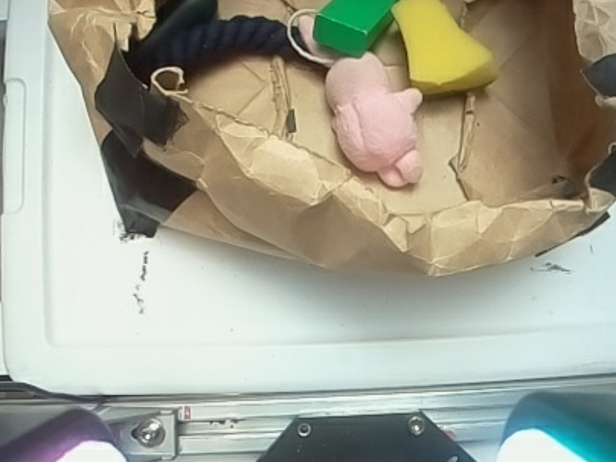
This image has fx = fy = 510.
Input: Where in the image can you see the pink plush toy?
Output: (374, 116)
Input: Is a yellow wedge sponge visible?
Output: Yes.
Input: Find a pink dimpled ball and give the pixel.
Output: I can't spot any pink dimpled ball.
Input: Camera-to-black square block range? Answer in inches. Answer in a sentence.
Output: I can't answer that: there isn't a black square block in the photo.
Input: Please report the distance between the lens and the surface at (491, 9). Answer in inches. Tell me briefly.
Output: I'd estimate 13.1 in.
